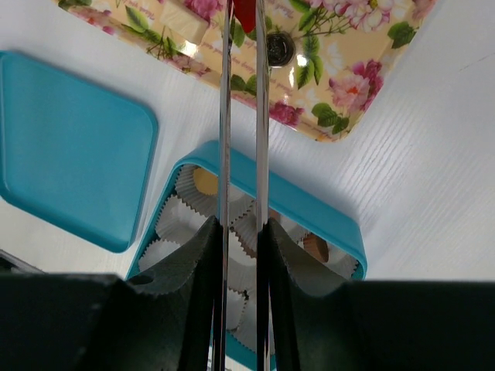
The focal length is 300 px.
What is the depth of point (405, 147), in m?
0.255
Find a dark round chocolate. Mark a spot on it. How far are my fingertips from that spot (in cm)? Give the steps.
Where the fingertips would meet: pixel (242, 221), depth ≈ 14.9 cm
Dark round chocolate: pixel (280, 50), depth ≈ 23.3 cm
Forward = object depth - fingertip depth = 23.3 - 14.9 = 8.4 cm
Right of the fingertips ≈ 2.7 cm
Down from the fingertips ≈ -12.2 cm
Distance = √(forward² + right² + down²) = √(8.4² + 2.7² + (-12.2)²) = 15.1 cm
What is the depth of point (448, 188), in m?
0.260
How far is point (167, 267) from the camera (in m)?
0.084
